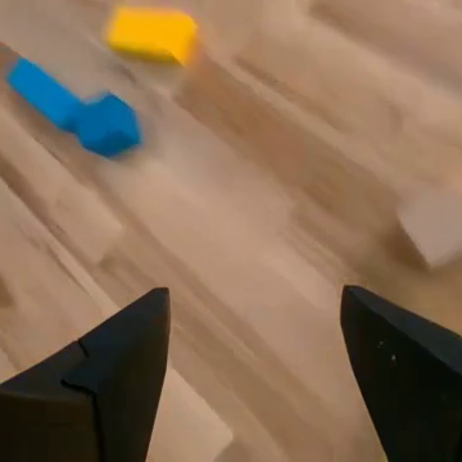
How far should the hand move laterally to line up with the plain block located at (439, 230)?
right by 98 mm
